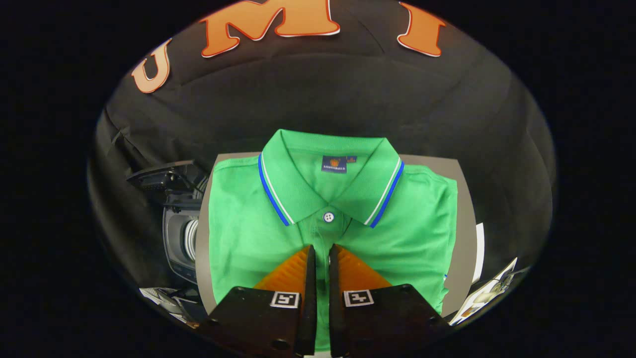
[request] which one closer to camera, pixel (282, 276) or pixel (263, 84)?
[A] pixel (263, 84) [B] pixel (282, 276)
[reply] B
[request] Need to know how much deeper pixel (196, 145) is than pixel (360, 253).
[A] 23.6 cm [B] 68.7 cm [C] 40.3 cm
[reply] C
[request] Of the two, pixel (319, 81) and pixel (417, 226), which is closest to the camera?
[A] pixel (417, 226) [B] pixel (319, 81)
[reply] A
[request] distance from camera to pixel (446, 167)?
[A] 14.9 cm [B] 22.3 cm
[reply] B
